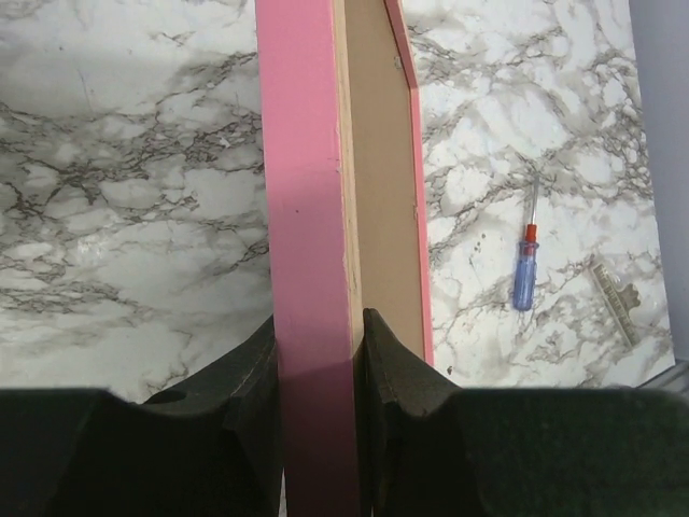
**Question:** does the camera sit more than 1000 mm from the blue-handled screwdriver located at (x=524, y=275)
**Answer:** no

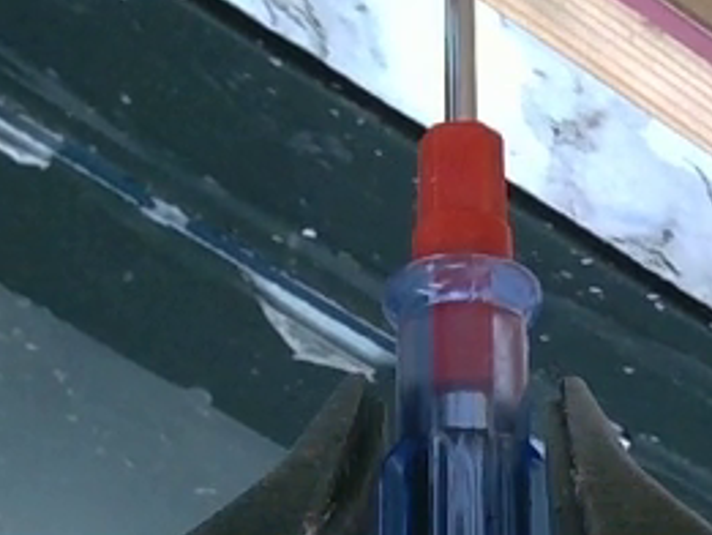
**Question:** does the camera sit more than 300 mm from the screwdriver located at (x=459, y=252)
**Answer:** no

